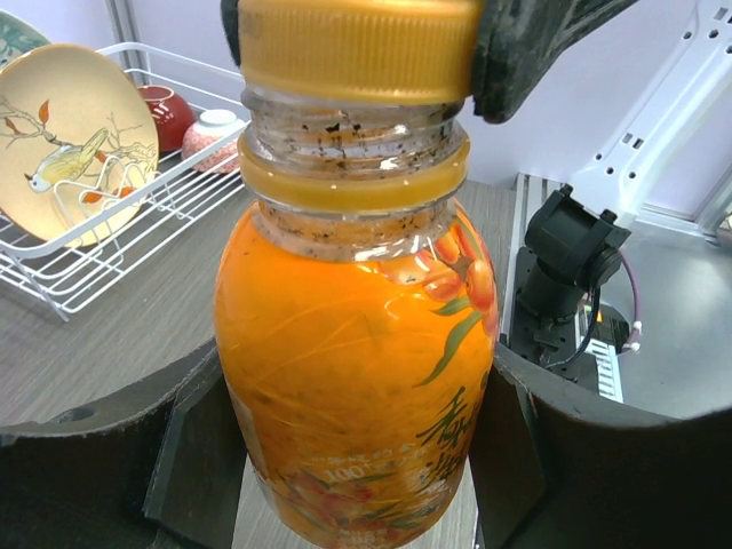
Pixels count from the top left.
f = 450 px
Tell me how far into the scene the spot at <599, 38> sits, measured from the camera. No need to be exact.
It's roughly 0.59 m from the lens.
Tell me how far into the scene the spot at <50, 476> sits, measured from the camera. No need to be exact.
It's roughly 0.05 m from the lens.
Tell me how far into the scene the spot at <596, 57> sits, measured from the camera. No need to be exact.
It's roughly 0.61 m from the lens.
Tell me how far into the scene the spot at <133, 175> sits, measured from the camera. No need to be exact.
It's roughly 0.54 m from the lens.
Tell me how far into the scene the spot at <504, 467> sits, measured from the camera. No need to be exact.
It's roughly 0.10 m from the lens.
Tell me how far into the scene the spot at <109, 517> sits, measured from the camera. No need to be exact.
It's roughly 0.06 m from the lens.
